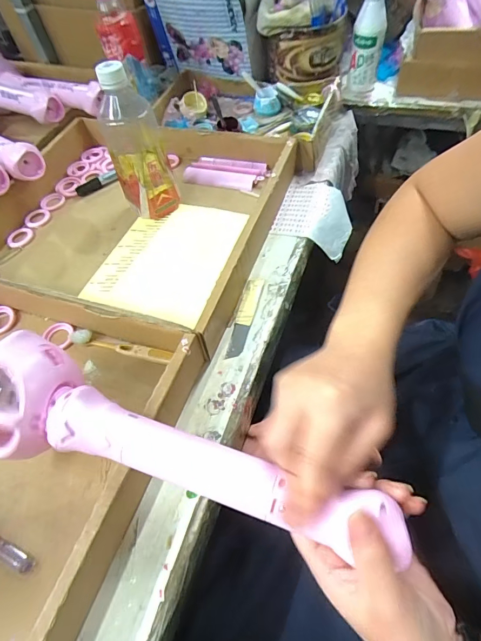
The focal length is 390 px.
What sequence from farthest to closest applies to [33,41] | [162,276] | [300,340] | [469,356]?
[300,340], [33,41], [162,276], [469,356]

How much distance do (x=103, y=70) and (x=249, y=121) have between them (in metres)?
0.312

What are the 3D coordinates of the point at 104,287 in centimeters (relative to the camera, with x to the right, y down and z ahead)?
(-16.3, -4.0, 46.0)

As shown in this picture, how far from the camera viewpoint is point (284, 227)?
525mm

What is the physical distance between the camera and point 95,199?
587 mm

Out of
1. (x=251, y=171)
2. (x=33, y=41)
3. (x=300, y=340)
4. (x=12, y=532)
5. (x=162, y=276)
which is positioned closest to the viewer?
(x=12, y=532)

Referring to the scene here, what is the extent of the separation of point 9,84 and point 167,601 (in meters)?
0.797

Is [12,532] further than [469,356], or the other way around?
[12,532]

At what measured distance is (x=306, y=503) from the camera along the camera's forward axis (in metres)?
0.236

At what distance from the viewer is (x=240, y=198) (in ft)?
1.836

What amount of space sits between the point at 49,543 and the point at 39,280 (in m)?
0.322

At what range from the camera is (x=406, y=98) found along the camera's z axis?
26.07 inches

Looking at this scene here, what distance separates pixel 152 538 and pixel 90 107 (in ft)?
2.041

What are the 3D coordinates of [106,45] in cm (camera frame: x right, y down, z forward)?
(-20.0, -41.1, 57.6)

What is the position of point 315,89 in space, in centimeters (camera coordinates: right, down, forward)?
(13.0, -39.8, 66.5)

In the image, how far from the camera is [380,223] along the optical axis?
0.377m

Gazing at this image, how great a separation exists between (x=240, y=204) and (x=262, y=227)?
8.9 centimetres

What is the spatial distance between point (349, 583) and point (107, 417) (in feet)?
0.648

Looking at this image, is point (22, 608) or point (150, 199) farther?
point (150, 199)

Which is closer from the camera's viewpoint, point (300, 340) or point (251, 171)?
point (251, 171)

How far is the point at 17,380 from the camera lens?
293 mm

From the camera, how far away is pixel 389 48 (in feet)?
2.483

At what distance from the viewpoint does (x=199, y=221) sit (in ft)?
1.744
